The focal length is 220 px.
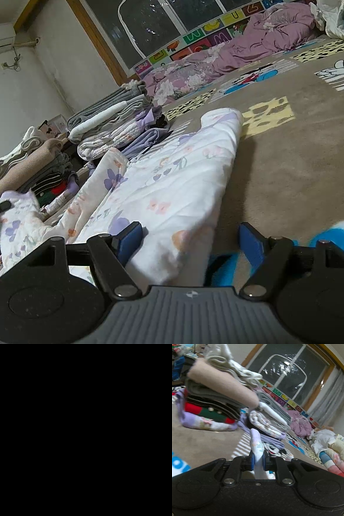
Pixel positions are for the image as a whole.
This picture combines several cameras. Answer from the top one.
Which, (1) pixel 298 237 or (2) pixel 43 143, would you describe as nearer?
(1) pixel 298 237

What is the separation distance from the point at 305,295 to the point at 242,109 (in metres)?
0.387

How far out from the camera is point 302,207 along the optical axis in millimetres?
125

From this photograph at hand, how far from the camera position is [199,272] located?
110 millimetres

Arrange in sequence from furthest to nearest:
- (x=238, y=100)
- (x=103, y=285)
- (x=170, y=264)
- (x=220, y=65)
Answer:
(x=220, y=65)
(x=238, y=100)
(x=170, y=264)
(x=103, y=285)

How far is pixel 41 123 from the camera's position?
75.71 inches

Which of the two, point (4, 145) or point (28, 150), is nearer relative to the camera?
point (28, 150)

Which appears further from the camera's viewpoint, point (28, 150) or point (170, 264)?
point (28, 150)

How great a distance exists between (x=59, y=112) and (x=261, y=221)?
2.488 meters

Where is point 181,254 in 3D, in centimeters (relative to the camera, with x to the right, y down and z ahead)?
(0.4, 4.2, 10.6)

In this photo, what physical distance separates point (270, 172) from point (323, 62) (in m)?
0.451

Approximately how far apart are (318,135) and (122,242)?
0.647 feet

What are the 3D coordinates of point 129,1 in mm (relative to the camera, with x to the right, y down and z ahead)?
(-414, -1496, 1483)

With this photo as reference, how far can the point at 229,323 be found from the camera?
42 millimetres

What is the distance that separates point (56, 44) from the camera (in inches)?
74.73

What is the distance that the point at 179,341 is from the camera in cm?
3.8

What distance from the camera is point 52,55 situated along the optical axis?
198.8cm

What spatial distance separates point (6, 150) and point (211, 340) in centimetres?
213.8

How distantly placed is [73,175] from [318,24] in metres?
1.432

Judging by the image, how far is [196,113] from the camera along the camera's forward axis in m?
0.595

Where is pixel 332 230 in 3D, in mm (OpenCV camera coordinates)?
(89, 33, 96)

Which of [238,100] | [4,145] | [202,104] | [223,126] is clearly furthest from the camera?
[4,145]

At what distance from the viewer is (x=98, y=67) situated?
192.0cm
